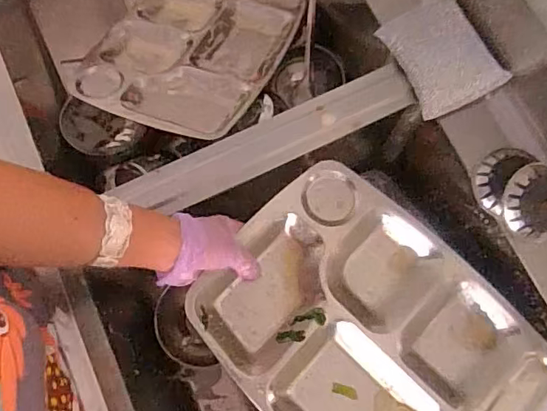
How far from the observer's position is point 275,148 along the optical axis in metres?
0.54

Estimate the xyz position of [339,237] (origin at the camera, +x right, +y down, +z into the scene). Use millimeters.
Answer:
(71, 35, 544)

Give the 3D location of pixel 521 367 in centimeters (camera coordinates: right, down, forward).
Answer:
(24.9, 16.2, 51.7)

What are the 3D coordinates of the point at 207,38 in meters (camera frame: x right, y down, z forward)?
(-0.096, -0.240, 0.723)

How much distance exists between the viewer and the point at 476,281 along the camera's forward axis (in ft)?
1.77

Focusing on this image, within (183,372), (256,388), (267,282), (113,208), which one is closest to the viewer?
(113,208)

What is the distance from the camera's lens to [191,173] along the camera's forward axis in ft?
1.75

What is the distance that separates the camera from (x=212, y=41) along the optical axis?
0.72 metres

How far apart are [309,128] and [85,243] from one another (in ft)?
0.85

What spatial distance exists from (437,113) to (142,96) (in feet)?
1.23

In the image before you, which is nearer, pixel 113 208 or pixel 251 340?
pixel 113 208

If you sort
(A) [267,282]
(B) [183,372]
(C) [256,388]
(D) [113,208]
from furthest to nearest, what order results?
(B) [183,372], (A) [267,282], (C) [256,388], (D) [113,208]

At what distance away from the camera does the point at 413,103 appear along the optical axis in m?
0.54

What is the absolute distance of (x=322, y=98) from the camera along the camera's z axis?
0.55 metres

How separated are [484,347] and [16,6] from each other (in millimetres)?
863

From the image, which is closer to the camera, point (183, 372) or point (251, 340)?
point (251, 340)

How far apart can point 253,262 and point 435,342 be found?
20.9 centimetres

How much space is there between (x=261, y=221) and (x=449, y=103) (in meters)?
0.23

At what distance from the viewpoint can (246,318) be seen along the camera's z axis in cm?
52.8

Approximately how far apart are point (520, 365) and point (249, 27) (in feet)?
1.88

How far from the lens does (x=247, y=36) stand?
0.76m

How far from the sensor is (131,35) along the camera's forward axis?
72.7 cm

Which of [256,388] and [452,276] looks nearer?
[256,388]
